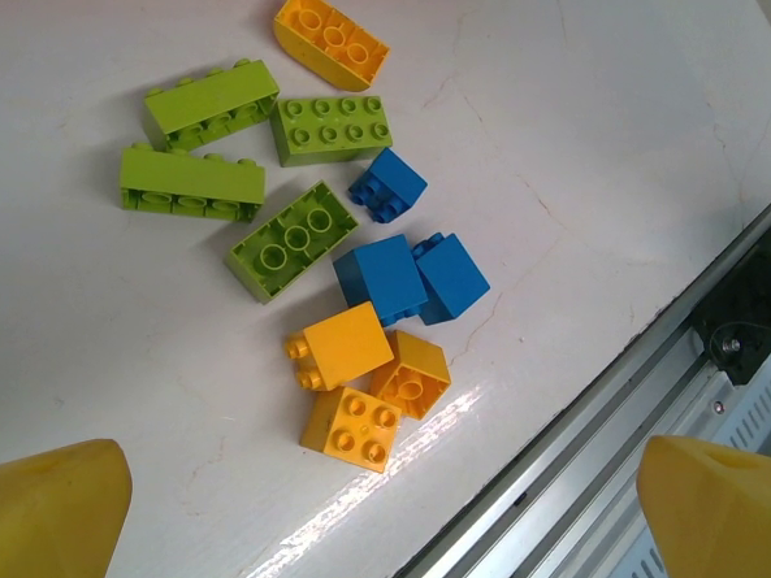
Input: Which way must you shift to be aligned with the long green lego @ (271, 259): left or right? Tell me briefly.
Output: My answer: left.
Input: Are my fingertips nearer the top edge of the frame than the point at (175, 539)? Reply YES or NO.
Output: YES.
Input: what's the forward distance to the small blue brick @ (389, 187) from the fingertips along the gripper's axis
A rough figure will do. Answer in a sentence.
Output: The small blue brick @ (389, 187) is 198 millimeters ahead.
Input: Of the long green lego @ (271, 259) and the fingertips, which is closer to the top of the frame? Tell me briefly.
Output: The long green lego @ (271, 259) is nearer the top of the frame than the fingertips.
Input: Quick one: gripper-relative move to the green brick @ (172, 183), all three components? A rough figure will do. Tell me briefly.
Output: Roughly 93 millimeters left, 10 millimeters up and 154 millimeters forward.
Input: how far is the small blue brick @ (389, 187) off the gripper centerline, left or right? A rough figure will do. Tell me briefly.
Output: 5 millimeters right or so.
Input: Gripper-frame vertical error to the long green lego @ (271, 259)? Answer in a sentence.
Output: The up/down move of the end effector in its own frame that lines it up with the long green lego @ (271, 259) is 33 millimeters down.
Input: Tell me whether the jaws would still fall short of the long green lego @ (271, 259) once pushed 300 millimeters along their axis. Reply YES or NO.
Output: NO.
